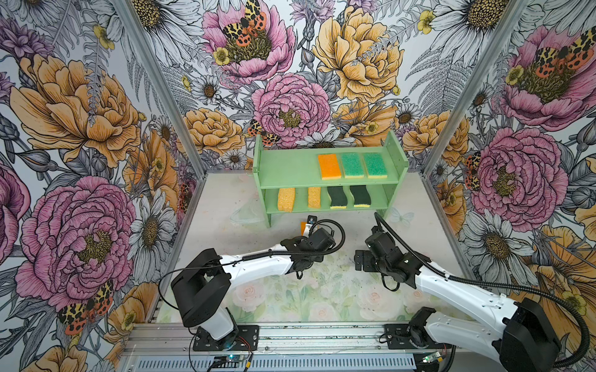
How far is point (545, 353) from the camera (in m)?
0.419
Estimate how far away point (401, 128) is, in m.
1.101
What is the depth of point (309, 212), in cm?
93.1
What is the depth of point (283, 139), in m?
1.144
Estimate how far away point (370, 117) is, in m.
1.055
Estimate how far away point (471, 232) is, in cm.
95.6
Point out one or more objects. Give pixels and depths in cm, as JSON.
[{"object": "orange scrub sponge top", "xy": [330, 169], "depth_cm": 84.2}, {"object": "aluminium front rail", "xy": [290, 337], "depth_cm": 76.5}]
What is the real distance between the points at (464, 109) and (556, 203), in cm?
51.3
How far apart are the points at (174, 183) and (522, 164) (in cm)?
129.1
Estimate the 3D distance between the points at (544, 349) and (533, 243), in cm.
39.4
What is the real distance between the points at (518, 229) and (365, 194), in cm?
49.4
